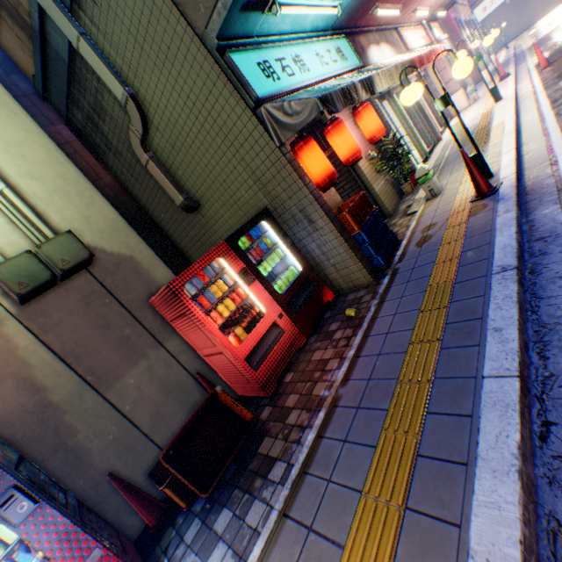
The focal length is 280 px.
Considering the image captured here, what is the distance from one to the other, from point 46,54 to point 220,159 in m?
4.34

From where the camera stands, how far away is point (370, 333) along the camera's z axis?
11.9 ft

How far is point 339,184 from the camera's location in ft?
31.1

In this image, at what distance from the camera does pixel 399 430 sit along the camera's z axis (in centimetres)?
226

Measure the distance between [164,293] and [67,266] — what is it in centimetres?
114

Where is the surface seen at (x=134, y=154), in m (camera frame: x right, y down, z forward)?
(-3.15, -2.72, 6.06)

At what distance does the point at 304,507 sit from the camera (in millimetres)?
2256

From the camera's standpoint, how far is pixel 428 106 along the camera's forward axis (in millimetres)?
12109

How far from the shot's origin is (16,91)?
6168 mm

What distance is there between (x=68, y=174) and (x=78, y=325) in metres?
2.18

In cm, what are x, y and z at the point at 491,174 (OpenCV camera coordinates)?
(376, -191, 502)

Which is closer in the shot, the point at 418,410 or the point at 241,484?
the point at 418,410

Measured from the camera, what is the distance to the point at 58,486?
9.57ft

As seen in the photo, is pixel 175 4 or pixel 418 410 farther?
pixel 175 4

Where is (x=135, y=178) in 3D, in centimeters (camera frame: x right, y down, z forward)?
(-340, -239, 657)

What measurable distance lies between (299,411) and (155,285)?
2.77 metres

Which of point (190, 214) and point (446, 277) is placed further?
point (190, 214)

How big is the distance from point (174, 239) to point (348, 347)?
547cm

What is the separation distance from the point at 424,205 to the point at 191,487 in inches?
254

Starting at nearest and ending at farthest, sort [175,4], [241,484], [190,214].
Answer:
[241,484], [175,4], [190,214]

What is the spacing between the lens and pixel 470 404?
206 cm

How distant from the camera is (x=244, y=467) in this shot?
3.15m

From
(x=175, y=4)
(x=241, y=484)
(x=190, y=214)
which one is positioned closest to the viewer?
(x=241, y=484)
